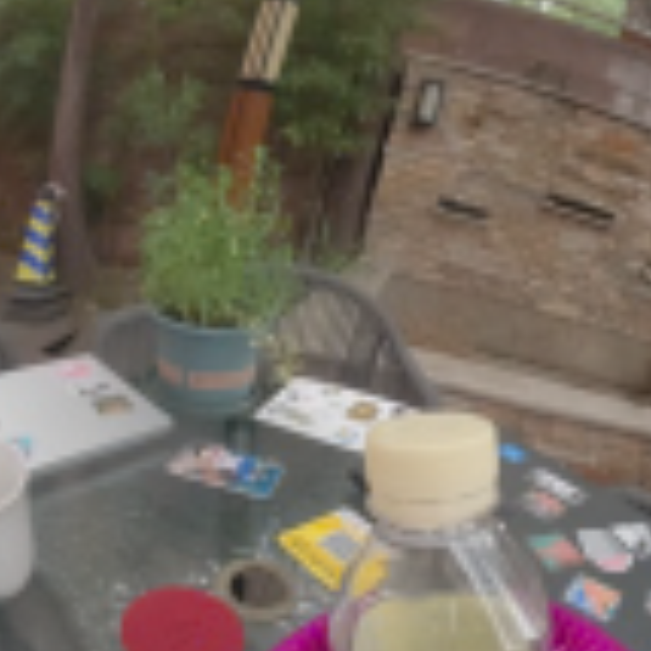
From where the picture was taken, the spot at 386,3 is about 2.6 meters away.
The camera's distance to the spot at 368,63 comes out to 2.6 meters.
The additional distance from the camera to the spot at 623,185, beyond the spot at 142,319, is 2.0 meters.
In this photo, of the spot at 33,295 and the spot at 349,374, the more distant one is the spot at 33,295.
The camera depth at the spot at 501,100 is 3.0 meters.
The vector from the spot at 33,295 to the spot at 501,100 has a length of 3.0 meters.
